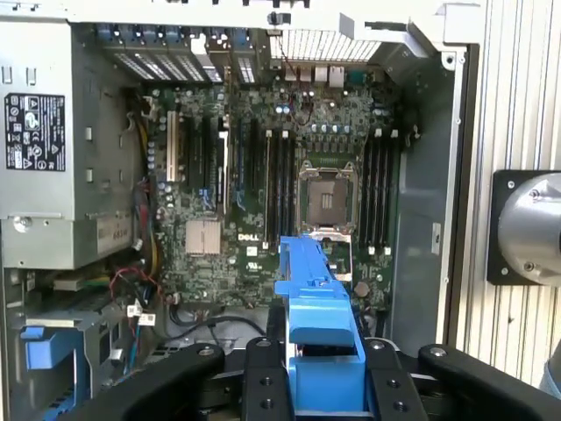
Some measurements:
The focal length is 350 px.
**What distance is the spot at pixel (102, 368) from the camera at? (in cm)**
~36.0 cm

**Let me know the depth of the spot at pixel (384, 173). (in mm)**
~449 mm

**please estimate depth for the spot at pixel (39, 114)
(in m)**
~0.296 m

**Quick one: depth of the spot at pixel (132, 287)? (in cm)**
~40.1 cm

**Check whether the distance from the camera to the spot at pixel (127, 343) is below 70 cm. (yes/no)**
yes

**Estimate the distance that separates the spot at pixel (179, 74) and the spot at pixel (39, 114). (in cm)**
~16.2 cm

